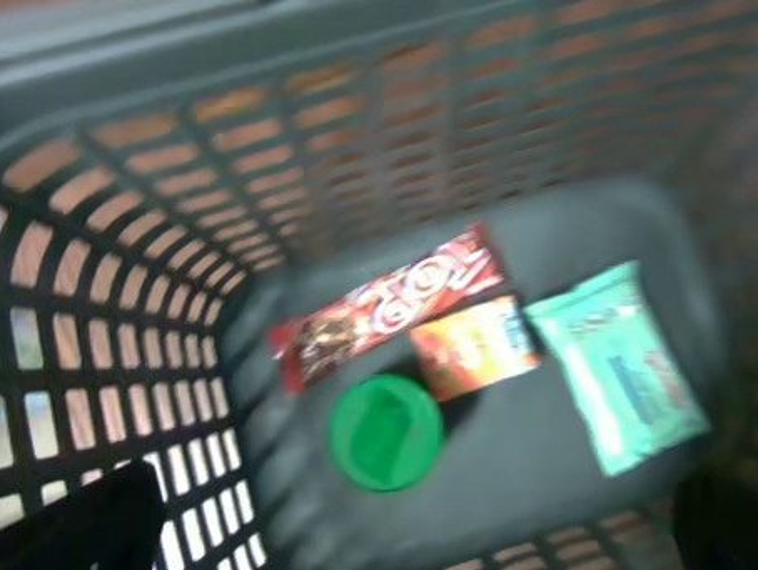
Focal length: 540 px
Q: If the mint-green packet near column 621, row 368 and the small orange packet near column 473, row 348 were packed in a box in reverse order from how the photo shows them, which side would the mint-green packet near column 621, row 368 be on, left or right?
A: left
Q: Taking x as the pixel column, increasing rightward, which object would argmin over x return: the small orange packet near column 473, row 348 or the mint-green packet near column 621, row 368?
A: the small orange packet
